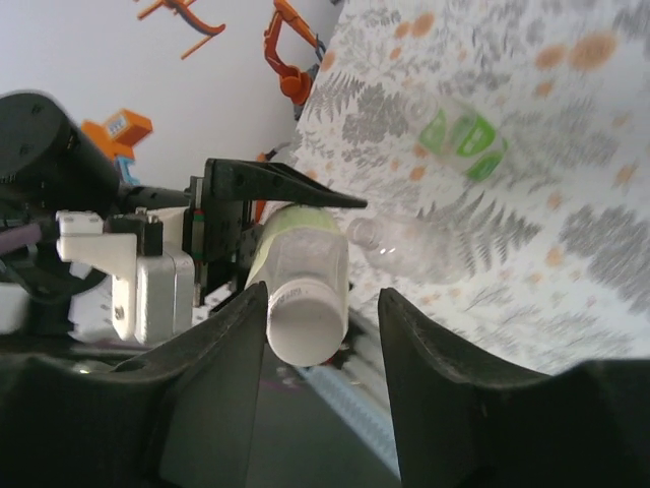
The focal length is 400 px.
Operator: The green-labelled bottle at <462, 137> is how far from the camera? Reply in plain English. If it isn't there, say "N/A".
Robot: Seen from the camera, the green-labelled bottle at <462, 137> lies at a depth of 39.0 cm.
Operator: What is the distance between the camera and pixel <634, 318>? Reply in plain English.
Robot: From the look of it, pixel <634, 318> is 33.9 cm from the camera.
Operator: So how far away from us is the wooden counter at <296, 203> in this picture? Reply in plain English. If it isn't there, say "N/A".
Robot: N/A
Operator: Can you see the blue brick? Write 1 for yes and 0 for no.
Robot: 0
